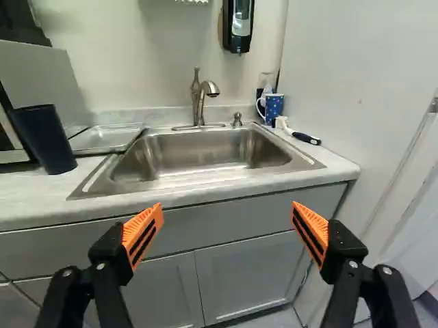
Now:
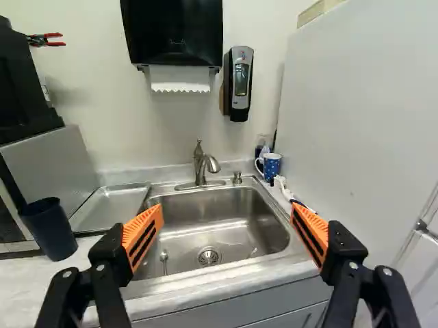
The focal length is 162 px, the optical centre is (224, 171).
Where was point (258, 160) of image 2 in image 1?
[259, 100]
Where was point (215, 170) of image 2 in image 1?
[213, 92]
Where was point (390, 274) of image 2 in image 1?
on the gripper
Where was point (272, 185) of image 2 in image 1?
[273, 127]
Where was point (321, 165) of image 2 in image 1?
[327, 85]
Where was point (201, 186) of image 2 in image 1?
[199, 126]
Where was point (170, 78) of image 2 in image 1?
out of view
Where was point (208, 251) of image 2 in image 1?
hidden
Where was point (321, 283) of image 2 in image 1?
[323, 198]
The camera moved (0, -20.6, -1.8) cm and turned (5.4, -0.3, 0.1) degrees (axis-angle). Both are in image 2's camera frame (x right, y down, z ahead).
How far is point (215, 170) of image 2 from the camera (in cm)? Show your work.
In image 1: (213, 92)
Lens distortion: small
With the camera's turn undone = (213, 92) rotated by (-5.4, 0.3, -0.1) degrees = (214, 110)
Disparity in y = 110 - 170 = -60 px
Pixels from centre = 110 - 171 = -61 px
Depth = (focal length * move down - pixels from centre * move ahead) / disparity = (162 * (-20.6) - (-61) * (-1.8)) / (-60) = (-3337.2 - 109.8) / (-60) = -3447 / (-60) = 57.5 cm
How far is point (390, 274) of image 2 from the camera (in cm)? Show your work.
In image 1: it moves with the camera, so can't triangulate
Estimated depth: about 9.5 cm
